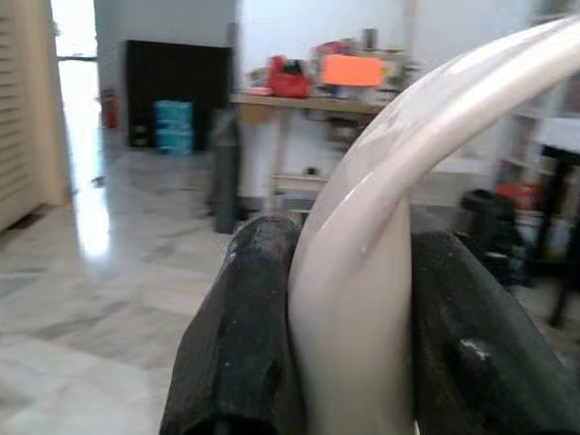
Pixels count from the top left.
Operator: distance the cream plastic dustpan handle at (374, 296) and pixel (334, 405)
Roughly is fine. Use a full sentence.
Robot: In the real scene, the cream plastic dustpan handle at (374, 296) and pixel (334, 405) are separated by 2 centimeters, point to point.
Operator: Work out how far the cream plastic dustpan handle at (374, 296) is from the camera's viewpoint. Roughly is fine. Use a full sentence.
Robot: The depth at the cream plastic dustpan handle at (374, 296) is 6 centimeters.
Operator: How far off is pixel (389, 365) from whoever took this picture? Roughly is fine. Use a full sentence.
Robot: Measured from the camera, pixel (389, 365) is 6 centimeters away.
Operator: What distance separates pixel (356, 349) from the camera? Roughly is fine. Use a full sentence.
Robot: Pixel (356, 349) sits 6 centimeters from the camera.
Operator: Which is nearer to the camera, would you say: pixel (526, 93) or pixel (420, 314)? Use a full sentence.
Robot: Comparing how far pixel (526, 93) and pixel (420, 314) are from the camera, the nearer is pixel (420, 314).
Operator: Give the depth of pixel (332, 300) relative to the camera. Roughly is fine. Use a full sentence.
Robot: Pixel (332, 300) lies at roughly 6 centimeters from the camera.
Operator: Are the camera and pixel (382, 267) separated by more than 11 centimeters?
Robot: No
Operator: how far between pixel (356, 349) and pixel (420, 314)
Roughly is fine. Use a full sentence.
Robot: As the crow flies, pixel (356, 349) to pixel (420, 314) is 1 centimeter.
